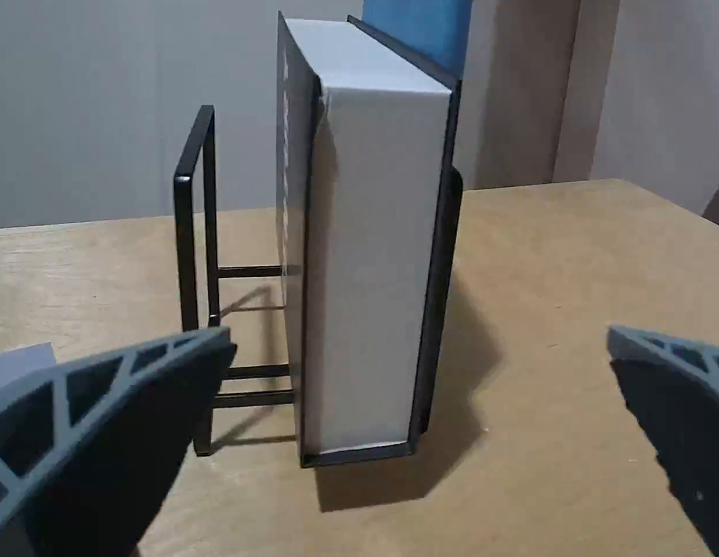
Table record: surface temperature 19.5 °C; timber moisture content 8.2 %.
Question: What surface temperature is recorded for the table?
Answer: The recorded surface temperature of the table is 19.5 °C.

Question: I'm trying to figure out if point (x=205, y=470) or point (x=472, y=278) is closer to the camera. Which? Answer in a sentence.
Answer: Comparing point (x=205, y=470) and point (x=472, y=278), the smaller distance from the camera belongs to point (x=205, y=470).

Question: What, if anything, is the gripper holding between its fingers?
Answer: The gripper is not holding anything, as its fingers are open and apart.

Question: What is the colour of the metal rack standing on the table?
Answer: Black.

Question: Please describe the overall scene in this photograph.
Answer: A thick book with a dark cover stands upright in a metal rack on a light wooden table. Two gripper fingers extend into view from the left and right edges. Behind the table are pale grey surfaces, a brownish vertical strip and part of a blue object.

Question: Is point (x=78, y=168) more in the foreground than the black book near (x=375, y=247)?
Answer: No

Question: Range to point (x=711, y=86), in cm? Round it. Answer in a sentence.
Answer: From the look of it, point (x=711, y=86) is 179 cm from the camera.

